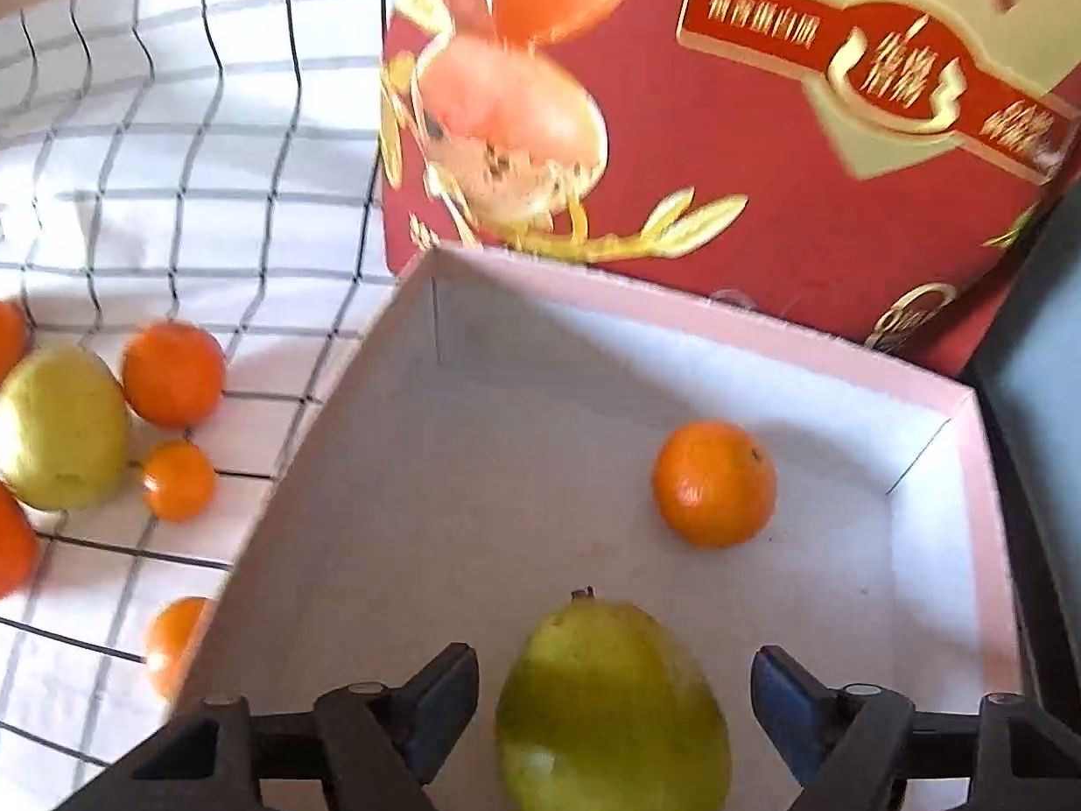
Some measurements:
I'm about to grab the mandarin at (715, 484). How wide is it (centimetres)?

4.2 centimetres.

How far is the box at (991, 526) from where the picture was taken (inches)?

6.8 inches.

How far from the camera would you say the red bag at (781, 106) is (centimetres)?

15.2 centimetres.

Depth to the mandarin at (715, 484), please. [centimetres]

20.5 centimetres.

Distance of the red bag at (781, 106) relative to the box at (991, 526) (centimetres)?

13.7 centimetres.

